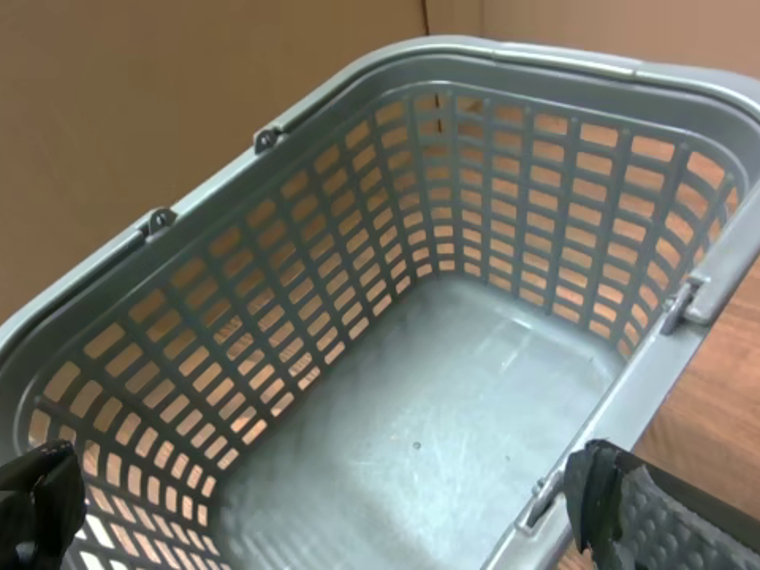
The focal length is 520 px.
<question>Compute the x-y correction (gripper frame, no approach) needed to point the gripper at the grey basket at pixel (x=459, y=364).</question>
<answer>The in-plane displacement from the gripper axis to the grey basket at pixel (x=459, y=364) amounts to 12.5cm to the right and 21.8cm down.</answer>
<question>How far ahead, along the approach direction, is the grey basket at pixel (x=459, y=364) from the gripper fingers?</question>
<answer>34.6cm ahead.</answer>
